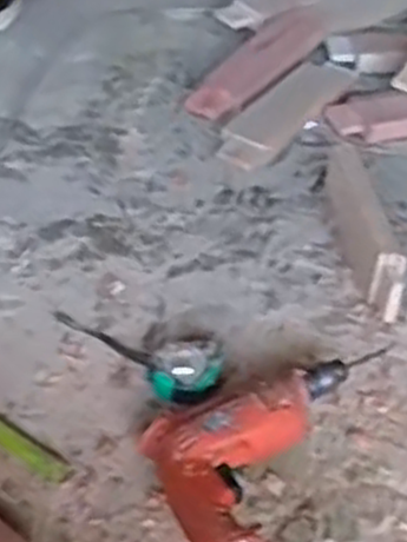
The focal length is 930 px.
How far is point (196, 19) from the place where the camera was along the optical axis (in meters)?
1.58

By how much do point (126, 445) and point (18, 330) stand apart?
0.20m

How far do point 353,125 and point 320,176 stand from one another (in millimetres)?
111

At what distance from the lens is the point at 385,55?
142.7 centimetres

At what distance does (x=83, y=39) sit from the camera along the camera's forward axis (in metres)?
1.50

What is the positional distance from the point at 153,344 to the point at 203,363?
7.5 cm

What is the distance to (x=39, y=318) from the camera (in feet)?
3.33

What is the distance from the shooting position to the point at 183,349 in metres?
0.95

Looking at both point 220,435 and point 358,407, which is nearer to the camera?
point 220,435

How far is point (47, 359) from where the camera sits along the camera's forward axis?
3.168ft

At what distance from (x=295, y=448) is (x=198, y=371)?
12.0cm

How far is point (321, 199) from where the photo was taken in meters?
1.20

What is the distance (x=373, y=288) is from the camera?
1.04m

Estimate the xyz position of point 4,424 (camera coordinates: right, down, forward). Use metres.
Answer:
(-0.199, 0.154, 0.908)

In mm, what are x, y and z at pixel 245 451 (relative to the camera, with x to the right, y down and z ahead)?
(38, 165, 844)

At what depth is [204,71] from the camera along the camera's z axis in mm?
1425

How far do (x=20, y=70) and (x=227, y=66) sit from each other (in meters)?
0.32

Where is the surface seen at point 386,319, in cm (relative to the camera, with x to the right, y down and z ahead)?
(19.8, 5.4, 102.9)

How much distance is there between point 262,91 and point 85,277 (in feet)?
1.45
